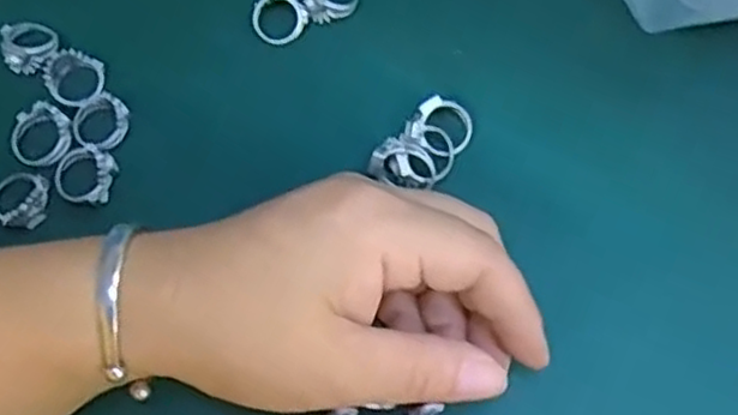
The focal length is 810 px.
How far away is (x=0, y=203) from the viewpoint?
30.3cm

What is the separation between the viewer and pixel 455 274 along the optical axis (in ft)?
0.764

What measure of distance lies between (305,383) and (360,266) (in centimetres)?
3.7

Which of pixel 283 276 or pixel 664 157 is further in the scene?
pixel 664 157

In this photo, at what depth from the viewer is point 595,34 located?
1.038ft

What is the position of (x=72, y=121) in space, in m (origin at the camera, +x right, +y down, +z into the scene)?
(-0.114, -0.033, 0.309)

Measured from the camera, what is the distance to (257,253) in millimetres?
227

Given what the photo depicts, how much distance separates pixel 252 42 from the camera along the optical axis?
32.1 centimetres

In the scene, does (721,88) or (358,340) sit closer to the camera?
(358,340)

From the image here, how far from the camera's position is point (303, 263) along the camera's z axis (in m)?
0.222

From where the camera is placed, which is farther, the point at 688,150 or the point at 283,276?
the point at 688,150

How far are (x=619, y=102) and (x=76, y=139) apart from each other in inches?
8.35

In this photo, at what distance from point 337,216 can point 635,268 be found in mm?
140

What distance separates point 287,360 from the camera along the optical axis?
8.89 inches

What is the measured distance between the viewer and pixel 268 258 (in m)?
0.225

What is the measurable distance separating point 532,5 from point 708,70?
73 mm

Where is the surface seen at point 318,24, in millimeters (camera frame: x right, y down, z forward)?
(-20, -73, 320)

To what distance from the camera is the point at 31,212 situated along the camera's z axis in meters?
0.295

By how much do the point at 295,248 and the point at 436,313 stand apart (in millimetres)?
65

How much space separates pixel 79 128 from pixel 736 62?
10.02 inches

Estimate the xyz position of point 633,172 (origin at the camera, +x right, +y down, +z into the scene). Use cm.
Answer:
(10.4, -1.4, 31.7)
